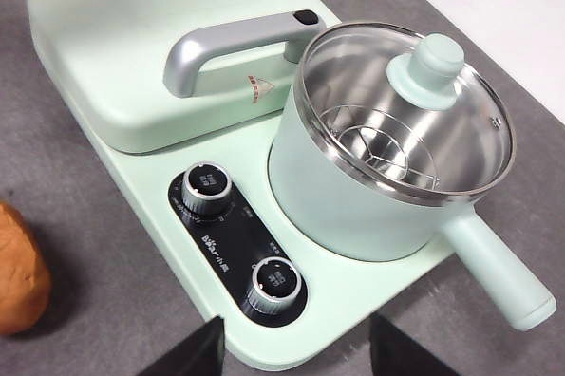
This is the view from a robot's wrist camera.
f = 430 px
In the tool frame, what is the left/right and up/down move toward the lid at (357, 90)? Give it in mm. right by 49 millimeters, up by 49 millimeters
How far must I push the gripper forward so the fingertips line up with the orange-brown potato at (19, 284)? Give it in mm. 124 millimeters
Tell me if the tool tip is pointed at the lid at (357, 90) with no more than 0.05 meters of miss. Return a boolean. false
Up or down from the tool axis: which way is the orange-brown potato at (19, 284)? down
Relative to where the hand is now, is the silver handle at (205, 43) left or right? left
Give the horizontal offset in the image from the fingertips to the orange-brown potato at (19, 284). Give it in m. left by 0.167 meters
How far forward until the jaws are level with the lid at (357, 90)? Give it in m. 0.259 meters
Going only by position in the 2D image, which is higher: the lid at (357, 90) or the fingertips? the lid at (357, 90)
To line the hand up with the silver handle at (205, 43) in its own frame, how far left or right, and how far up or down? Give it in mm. left by 62 millimeters, up by 83 millimeters
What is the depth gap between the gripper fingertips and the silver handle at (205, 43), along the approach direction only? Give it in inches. 8.4 inches
